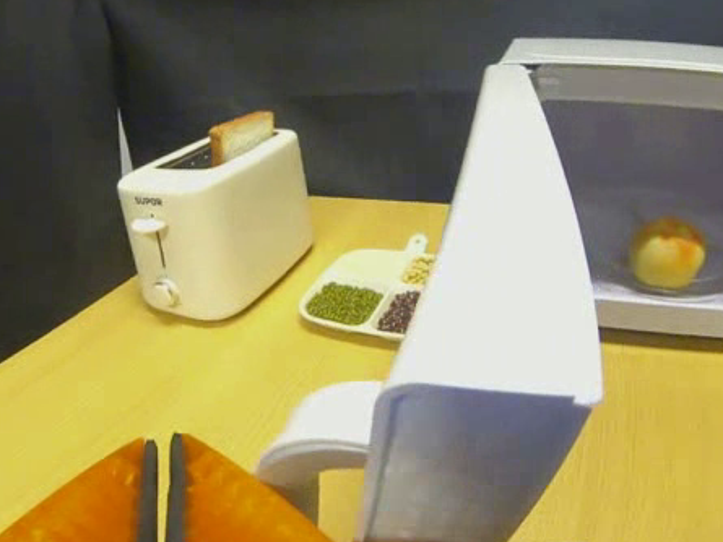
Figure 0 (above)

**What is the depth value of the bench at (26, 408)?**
~381 millimetres

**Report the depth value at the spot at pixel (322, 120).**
~774 millimetres

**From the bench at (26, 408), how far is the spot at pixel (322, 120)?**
~607 millimetres

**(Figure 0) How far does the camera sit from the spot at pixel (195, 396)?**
~406 millimetres

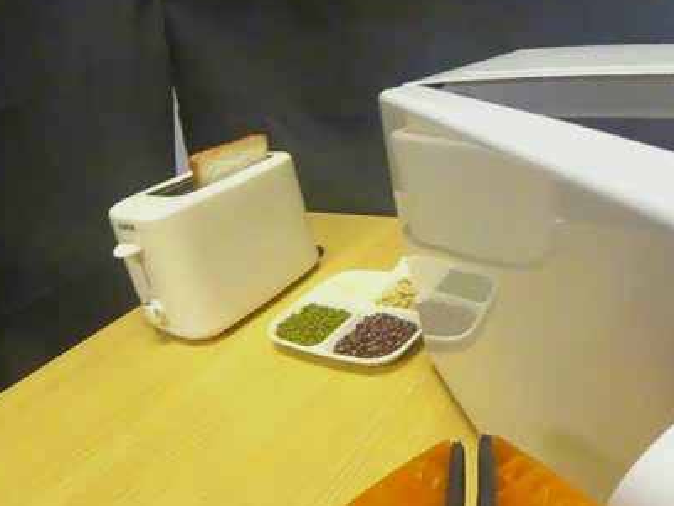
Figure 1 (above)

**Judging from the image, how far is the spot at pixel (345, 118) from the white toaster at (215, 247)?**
~368 millimetres

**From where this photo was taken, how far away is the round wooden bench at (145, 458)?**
~405 millimetres

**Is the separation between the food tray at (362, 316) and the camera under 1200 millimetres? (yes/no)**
yes

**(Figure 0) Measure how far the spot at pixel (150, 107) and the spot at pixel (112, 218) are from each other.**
~240 millimetres

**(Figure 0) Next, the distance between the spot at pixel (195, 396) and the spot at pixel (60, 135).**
~601 millimetres

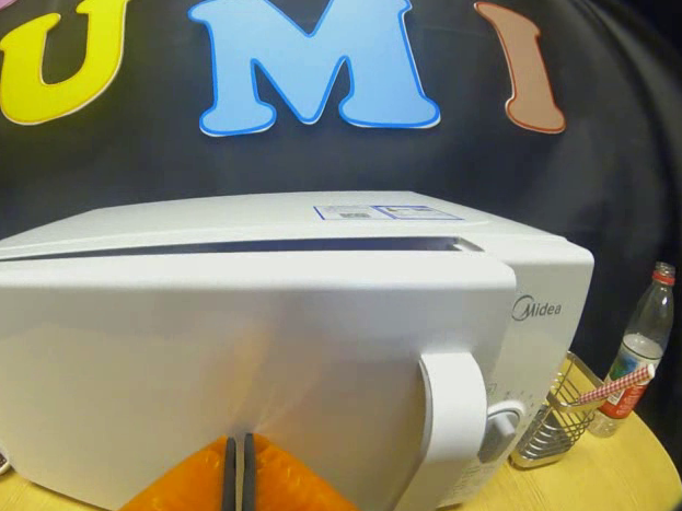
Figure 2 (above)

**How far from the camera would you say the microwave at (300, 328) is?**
~114 millimetres

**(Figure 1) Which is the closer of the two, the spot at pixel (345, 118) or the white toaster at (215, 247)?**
the white toaster at (215, 247)

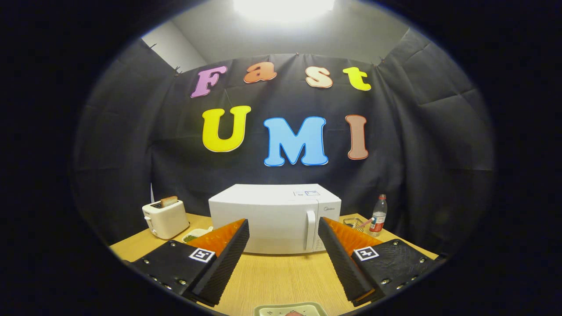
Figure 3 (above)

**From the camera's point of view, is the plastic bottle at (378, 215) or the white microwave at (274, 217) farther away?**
the plastic bottle

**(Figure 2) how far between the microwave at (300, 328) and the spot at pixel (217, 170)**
~435 millimetres

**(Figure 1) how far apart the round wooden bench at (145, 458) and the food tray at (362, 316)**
~254 millimetres

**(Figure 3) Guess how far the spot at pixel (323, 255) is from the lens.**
~392 millimetres

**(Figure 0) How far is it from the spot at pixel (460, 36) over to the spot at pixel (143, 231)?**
~518 millimetres

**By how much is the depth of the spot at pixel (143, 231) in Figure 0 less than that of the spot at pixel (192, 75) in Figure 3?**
340 millimetres

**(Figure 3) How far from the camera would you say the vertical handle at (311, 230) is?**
~382 millimetres

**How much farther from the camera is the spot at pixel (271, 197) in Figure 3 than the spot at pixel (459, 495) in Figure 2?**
235 millimetres

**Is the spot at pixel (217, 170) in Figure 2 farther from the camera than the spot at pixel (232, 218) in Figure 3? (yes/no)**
yes

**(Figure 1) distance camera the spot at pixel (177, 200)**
~505 millimetres

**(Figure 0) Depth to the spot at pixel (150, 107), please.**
~841 millimetres

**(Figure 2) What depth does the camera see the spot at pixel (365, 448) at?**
~134 millimetres

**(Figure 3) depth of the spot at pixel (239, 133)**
~776 millimetres

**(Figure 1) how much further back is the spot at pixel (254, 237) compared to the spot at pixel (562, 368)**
~402 millimetres

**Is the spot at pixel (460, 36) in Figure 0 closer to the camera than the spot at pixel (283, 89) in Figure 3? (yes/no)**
yes

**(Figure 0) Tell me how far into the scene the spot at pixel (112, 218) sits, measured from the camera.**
~860 millimetres

